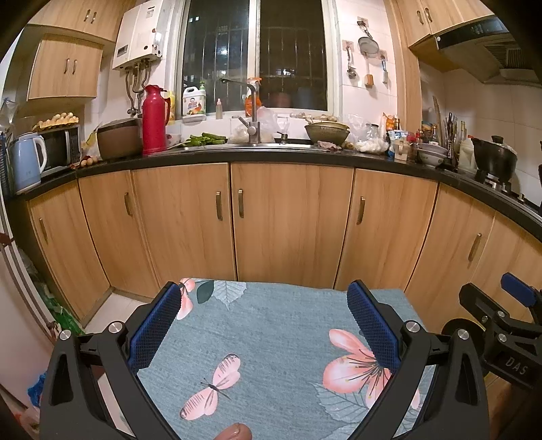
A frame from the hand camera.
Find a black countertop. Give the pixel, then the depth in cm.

x=271, y=156, 64.2 centimetres

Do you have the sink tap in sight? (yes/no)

Yes.

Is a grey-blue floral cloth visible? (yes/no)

Yes.

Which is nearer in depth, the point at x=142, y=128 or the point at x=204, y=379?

The point at x=204, y=379.

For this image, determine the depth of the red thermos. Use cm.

80.5 centimetres.

